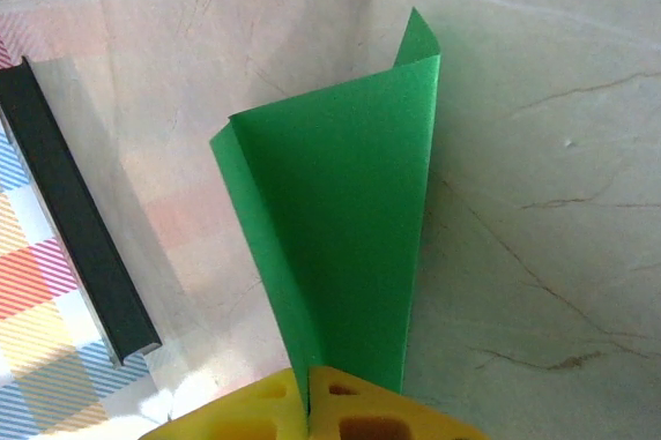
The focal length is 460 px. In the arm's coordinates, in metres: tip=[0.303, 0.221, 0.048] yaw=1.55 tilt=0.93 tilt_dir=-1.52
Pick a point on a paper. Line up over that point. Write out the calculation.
Paper: pixel (341, 232)
Going straight down, the gripper lands at: (390, 341)
Offset right in the image ≈ -0.011 m
Offset up in the image ≈ 0.028 m
Image right, in the arm's axes = (cos(yaw), sin(yaw)) = (cos(1.55), sin(1.55)) = (0.021, 1.000)
Image up, in the arm's axes = (-sin(yaw), cos(yaw)) = (-1.000, 0.021)
Move = offset right × image right + offset up × image up = -0.011 × (0.021, 1.000) + 0.028 × (-1.000, 0.021) = (-0.028, -0.010) m
Goal = tip + move = (0.303, 0.221) + (-0.028, -0.010) = (0.275, 0.211) m
Length of the move = √((-0.028)² + (-0.010)²) = 0.030 m
Already lined up (within 0.02 m)? 0.030 ≥ 0.02, so no
